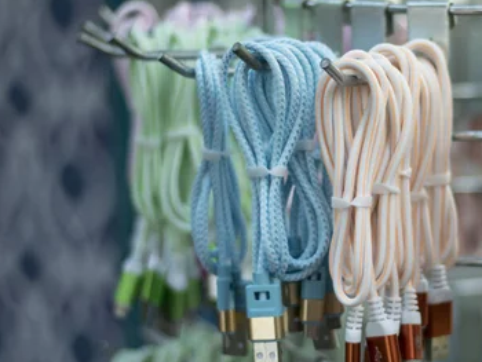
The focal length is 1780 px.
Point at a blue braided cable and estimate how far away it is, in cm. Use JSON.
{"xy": [216, 179], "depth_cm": 86.9}
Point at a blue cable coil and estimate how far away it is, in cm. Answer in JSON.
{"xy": [281, 165], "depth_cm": 82.3}
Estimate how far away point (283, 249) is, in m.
0.82
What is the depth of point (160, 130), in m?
0.96
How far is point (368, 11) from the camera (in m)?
0.89
